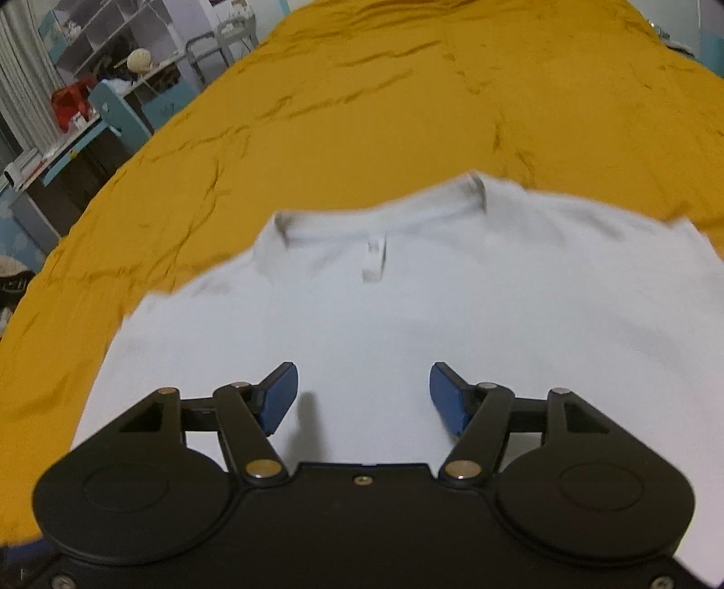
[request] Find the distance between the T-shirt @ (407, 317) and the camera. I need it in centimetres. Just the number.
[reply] 18.9
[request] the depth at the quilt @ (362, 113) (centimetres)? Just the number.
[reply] 38.9
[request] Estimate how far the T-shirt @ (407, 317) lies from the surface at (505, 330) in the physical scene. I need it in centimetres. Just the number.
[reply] 5.6
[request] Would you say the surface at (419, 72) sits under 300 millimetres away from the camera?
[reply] No
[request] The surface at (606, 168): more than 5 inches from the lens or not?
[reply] Yes
